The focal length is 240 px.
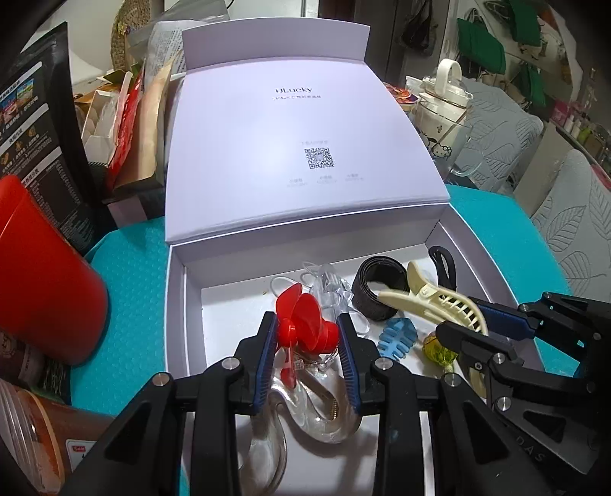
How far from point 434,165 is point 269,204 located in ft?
0.499

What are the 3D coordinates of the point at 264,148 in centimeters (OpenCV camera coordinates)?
(-2.9, -7.9, 15.5)

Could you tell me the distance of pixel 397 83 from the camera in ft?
5.938

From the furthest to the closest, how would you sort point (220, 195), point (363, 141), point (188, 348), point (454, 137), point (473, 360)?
point (454, 137)
point (363, 141)
point (220, 195)
point (188, 348)
point (473, 360)

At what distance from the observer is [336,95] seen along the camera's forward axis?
183 millimetres

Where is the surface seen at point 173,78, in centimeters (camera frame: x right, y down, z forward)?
(-15.0, -20.9, 17.9)

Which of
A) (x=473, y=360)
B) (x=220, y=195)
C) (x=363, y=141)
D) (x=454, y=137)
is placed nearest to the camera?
(x=473, y=360)

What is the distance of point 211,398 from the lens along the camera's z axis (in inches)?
2.36

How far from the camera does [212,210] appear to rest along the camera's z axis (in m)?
0.138

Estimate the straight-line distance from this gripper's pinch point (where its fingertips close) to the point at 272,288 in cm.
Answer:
5.3

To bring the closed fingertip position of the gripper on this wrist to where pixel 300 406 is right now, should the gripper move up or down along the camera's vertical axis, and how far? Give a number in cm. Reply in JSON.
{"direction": "down", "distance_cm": 3.9}

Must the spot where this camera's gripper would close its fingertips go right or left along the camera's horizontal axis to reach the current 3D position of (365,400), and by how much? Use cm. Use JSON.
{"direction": "right", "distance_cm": 2.0}

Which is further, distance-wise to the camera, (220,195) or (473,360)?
(220,195)

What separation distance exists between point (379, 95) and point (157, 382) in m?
0.284

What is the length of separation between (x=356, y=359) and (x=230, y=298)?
116 mm

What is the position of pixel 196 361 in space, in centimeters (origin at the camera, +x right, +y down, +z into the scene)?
(-6.6, 6.3, 12.3)

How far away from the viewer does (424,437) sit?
0.112 metres

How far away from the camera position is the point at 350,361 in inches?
3.23

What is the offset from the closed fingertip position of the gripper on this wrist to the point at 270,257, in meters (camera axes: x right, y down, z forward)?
(-0.023, -0.036, 0.034)

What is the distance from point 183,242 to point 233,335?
0.073 meters

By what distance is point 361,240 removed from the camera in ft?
0.585

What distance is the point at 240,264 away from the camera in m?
0.162

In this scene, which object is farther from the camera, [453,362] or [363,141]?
[363,141]

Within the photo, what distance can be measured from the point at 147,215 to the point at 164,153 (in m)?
0.068

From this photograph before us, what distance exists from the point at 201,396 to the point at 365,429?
115 millimetres

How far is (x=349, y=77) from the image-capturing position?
0.197m

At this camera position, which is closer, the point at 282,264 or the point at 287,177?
the point at 287,177
